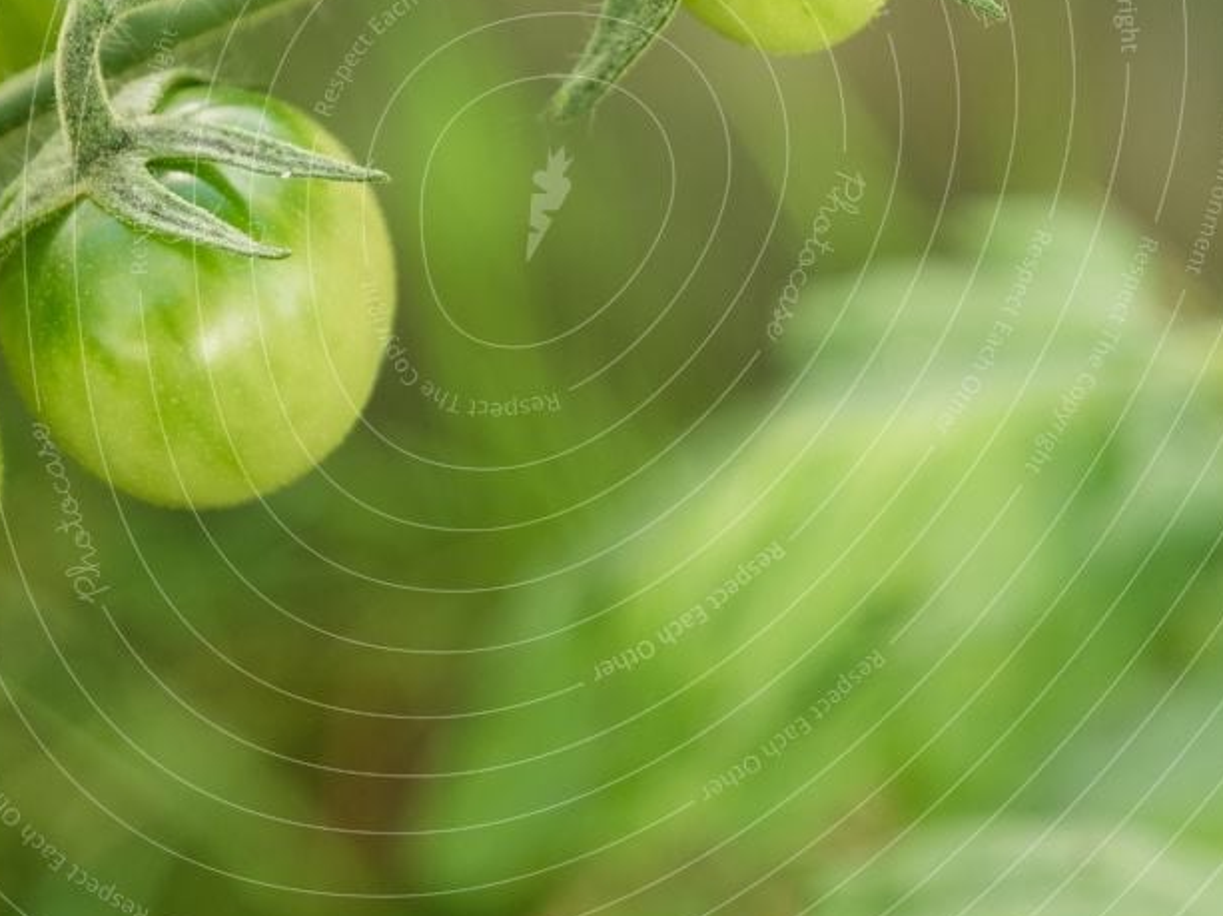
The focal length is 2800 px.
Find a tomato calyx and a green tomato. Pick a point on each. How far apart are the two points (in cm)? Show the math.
Tomato calyx: pixel (146, 174), depth ~ 16.6 cm
Green tomato: pixel (206, 324), depth ~ 17.1 cm
Difference in the image plane ~ 0.9 cm
Depth difference = 17.1 - 16.6 = 0.5 cm
Total distance = sqrt(difference in the image plane**2 + depth difference**2) = sqrt(0.9**2 + 0.5**2) = 1.0 cm
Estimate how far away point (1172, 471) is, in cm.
23.7
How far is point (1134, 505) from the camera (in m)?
0.233
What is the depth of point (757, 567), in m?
0.235
